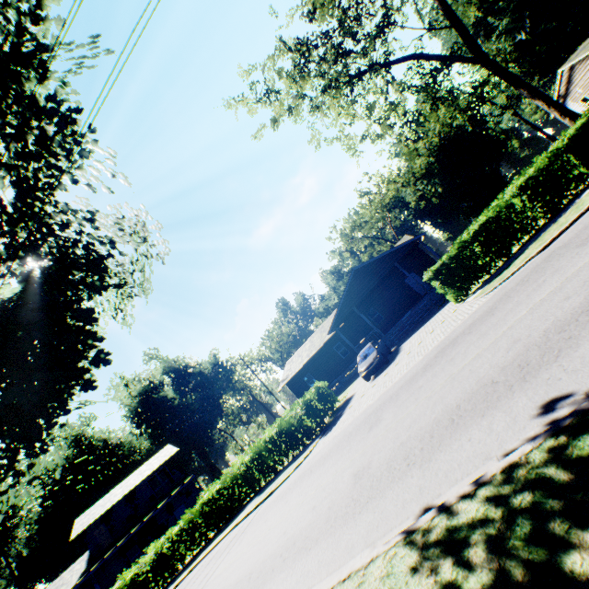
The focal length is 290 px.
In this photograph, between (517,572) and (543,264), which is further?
(543,264)

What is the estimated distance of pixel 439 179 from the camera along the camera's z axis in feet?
154

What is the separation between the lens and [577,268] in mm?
6781

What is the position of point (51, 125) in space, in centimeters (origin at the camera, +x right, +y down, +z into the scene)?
(-692, -482, 841)

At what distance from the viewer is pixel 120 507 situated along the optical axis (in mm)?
31172

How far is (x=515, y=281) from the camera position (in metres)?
10.1

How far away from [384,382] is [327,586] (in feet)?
33.9

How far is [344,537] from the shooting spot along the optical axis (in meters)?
5.50

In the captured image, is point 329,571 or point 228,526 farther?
point 228,526

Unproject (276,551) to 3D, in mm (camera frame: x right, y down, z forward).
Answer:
(-472, 6766, 7746)

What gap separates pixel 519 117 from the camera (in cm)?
5250

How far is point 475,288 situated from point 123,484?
4205 centimetres

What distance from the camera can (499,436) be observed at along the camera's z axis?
4.27 metres

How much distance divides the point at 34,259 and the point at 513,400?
12.7m

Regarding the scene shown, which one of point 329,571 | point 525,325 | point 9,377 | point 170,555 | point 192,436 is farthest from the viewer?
point 192,436

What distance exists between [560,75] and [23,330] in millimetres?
44903

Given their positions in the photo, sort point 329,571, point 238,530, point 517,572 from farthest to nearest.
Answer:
1. point 238,530
2. point 329,571
3. point 517,572

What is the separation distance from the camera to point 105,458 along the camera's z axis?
66438 mm

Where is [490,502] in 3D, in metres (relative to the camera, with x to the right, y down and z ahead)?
(2.18, 2.32, 3.28)

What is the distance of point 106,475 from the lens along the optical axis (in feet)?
197

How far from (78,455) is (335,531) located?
75.5 metres

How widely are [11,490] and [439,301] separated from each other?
26.3 metres

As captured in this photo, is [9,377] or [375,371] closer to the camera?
[9,377]
